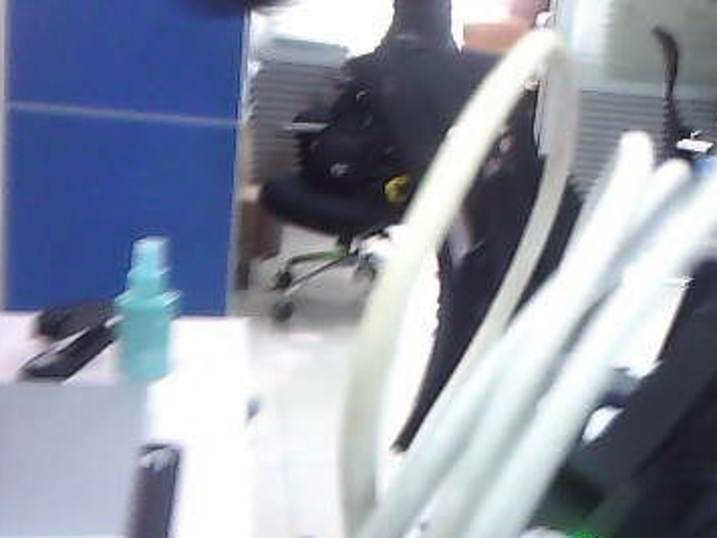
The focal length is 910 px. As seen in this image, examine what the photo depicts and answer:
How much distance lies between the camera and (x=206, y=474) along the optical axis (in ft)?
2.21

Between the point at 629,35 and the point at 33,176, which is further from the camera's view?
the point at 629,35

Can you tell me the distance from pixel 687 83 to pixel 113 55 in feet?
8.94

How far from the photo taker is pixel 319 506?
1984mm

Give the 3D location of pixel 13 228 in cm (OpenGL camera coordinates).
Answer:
(-82.5, 10.2, -230.9)

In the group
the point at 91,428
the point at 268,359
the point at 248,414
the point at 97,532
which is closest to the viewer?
the point at 97,532

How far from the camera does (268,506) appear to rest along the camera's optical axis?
196.9 centimetres

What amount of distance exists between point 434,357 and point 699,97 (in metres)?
3.22

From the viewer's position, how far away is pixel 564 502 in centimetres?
41.5

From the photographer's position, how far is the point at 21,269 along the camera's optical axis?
7.645 feet

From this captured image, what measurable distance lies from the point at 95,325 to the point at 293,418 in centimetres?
152.4

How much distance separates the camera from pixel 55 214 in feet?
7.62

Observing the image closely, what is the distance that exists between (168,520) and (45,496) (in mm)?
75

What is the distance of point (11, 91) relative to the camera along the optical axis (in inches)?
89.39

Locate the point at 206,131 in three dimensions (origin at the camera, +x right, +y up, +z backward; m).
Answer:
(-0.387, 0.351, -2.369)

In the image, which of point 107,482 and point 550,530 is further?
point 107,482

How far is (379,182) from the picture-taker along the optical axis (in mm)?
2932

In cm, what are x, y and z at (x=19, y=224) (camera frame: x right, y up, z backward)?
(-81.2, 11.1, -230.9)

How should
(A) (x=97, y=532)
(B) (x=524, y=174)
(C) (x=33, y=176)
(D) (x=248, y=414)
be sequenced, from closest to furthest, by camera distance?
(A) (x=97, y=532), (D) (x=248, y=414), (B) (x=524, y=174), (C) (x=33, y=176)

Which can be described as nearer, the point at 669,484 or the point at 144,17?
the point at 669,484

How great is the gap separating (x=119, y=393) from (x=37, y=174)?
169.8cm

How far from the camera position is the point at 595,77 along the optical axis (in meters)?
3.94

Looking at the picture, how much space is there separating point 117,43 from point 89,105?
16.9cm
